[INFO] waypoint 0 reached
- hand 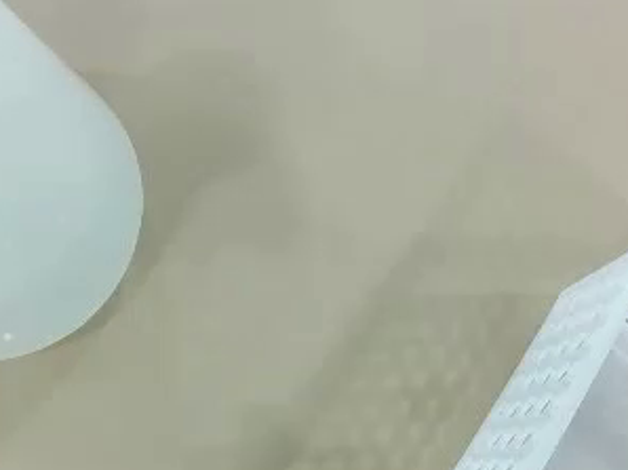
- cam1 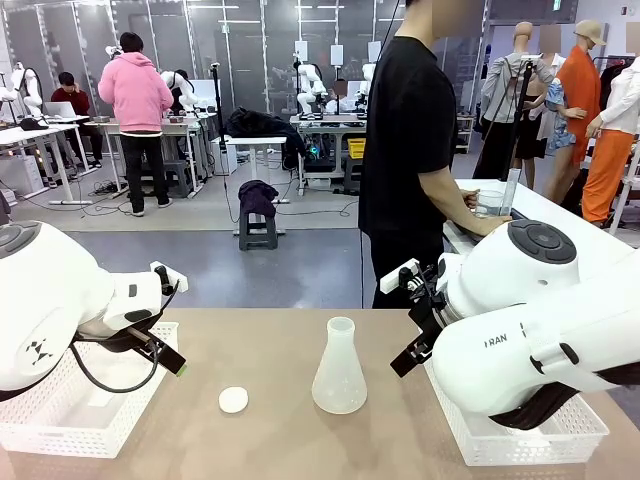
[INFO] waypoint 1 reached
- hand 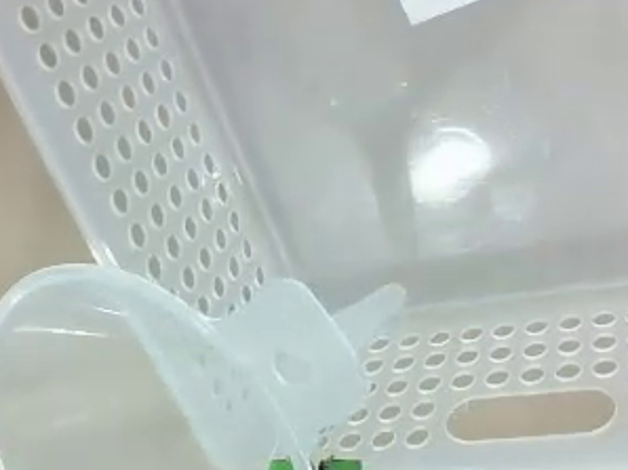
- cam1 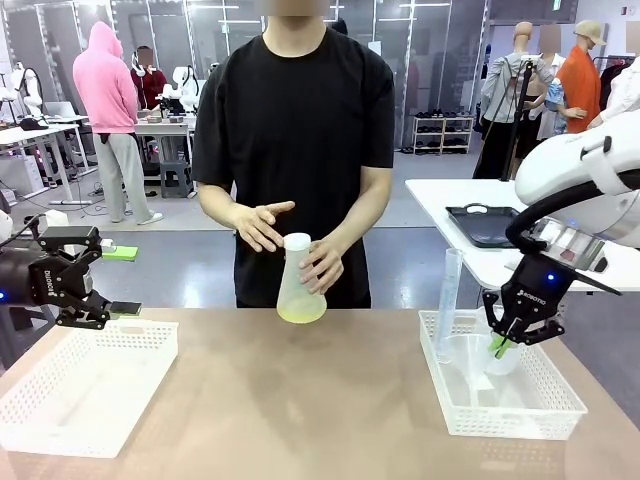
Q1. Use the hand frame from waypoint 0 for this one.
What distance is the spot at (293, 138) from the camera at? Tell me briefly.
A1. 28.4cm, roughly.

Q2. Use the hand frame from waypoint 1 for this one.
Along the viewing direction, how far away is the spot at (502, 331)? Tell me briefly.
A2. It's about 27.7cm away.

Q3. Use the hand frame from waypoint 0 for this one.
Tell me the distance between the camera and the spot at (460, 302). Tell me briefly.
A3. Close to 28.4cm.

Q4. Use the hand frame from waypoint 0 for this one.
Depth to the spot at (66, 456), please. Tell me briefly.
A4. The spot at (66, 456) sits about 24.1cm away.

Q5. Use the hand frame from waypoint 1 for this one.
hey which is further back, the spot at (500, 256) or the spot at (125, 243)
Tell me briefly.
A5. The more distant is the spot at (500, 256).

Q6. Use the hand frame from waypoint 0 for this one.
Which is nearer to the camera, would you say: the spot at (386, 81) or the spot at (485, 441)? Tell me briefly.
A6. Should be the spot at (485, 441).

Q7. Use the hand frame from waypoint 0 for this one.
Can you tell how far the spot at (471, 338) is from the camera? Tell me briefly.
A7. About 28.1cm from the camera.

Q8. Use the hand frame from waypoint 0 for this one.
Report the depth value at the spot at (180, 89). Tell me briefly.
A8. Roughly 27.9cm from the viewpoint.

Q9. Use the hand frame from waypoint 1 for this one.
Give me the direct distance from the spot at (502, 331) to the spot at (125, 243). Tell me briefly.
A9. The distance is about 14.1cm.

